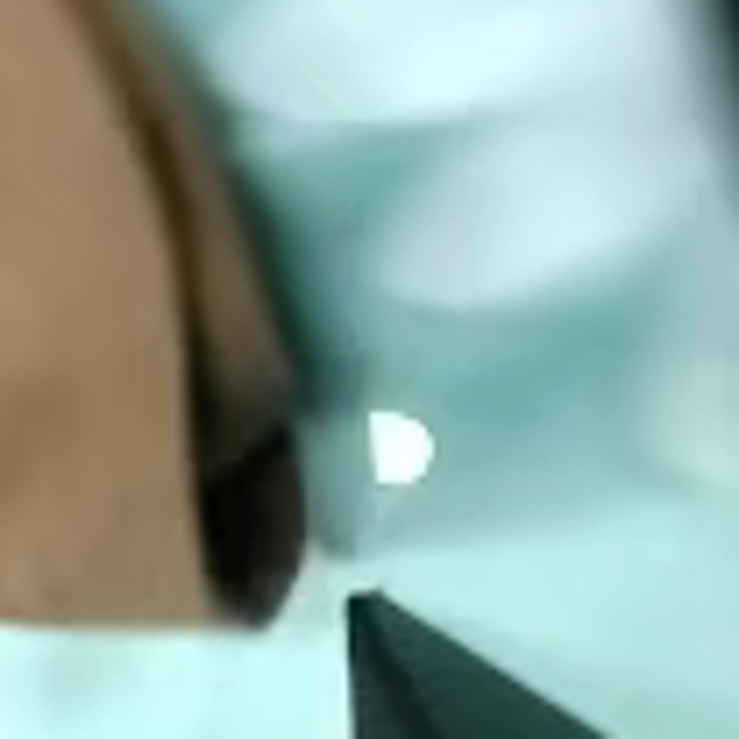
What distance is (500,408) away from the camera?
172 millimetres

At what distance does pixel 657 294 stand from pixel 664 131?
0.72 inches

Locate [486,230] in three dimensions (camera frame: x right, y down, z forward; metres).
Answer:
(0.011, -0.013, 0.157)

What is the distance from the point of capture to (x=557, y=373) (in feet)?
0.547

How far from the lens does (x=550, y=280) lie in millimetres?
159

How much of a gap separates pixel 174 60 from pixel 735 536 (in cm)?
7.6

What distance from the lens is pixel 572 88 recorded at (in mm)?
145

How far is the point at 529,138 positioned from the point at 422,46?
0.013 meters

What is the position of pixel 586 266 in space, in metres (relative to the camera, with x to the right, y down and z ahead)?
(0.020, -0.010, 0.157)

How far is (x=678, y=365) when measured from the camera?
0.163 m

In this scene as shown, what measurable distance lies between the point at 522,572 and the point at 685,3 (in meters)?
0.073

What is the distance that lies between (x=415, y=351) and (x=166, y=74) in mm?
39

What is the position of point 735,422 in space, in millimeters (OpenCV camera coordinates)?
(35, 5, 166)

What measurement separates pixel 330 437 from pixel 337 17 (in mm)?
52

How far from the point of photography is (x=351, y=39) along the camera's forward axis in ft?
0.479

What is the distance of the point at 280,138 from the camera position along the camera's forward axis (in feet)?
0.510

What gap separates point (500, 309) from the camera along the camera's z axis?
163 mm

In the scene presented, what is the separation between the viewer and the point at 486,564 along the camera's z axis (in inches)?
7.40
